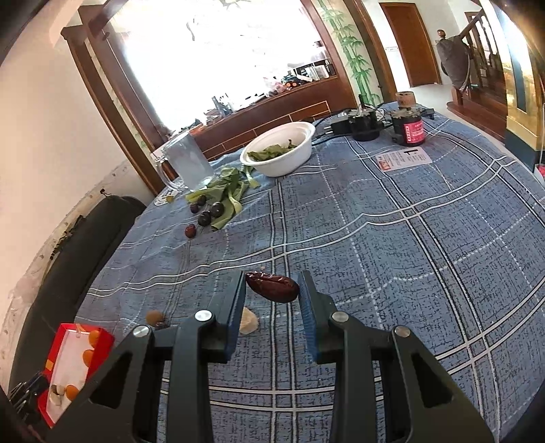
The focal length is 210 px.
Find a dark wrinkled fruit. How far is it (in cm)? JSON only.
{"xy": [277, 288], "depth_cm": 11.0}
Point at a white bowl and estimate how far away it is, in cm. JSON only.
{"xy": [299, 133], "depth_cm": 38.0}
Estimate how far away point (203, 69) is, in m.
0.979
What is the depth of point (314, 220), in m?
0.249
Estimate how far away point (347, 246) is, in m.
0.197
